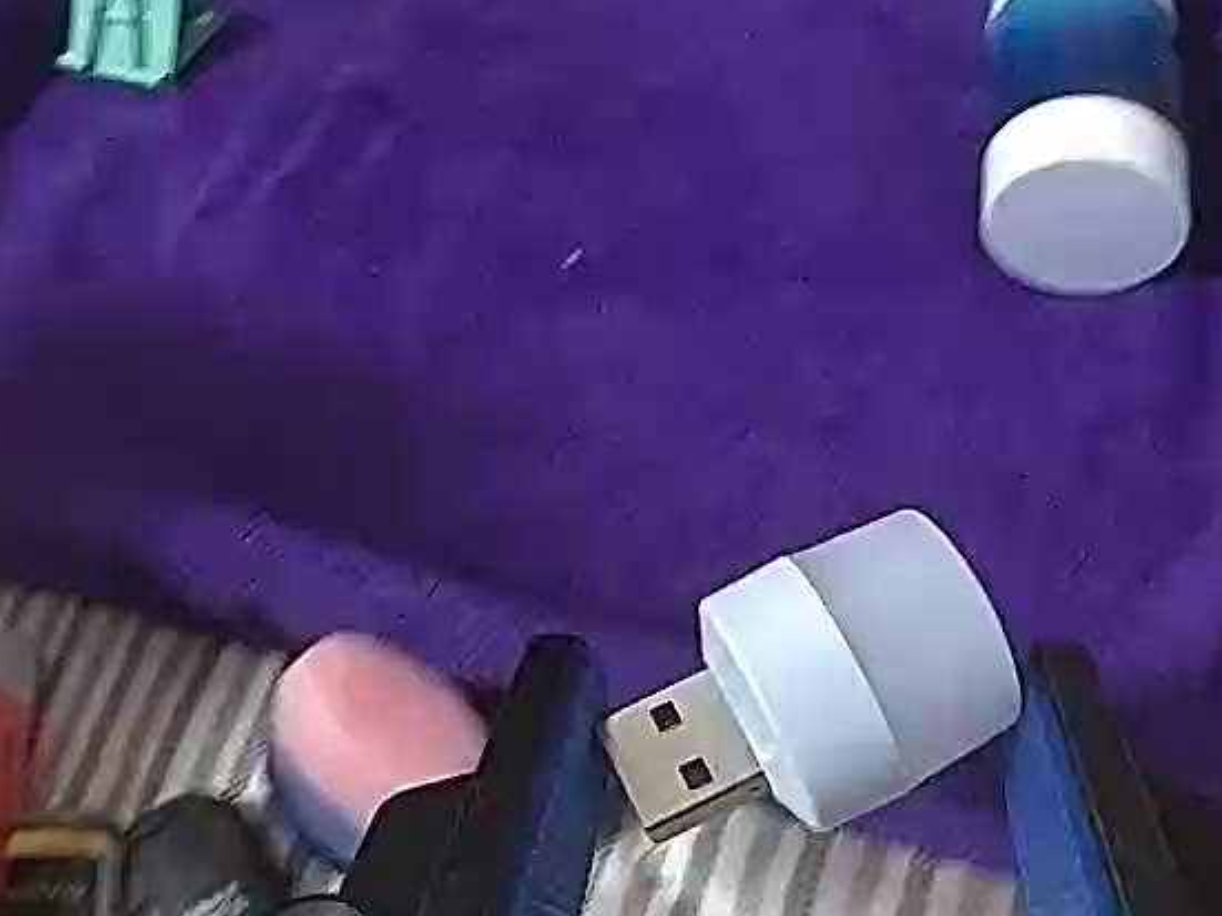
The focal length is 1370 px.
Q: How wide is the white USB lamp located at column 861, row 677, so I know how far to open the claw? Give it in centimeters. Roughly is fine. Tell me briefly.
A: Looks like 2 centimeters.
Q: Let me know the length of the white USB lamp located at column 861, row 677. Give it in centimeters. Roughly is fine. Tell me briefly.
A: Somewhere around 4 centimeters.
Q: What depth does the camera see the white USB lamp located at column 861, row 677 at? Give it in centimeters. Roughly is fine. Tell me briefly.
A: Depth: 11 centimeters.
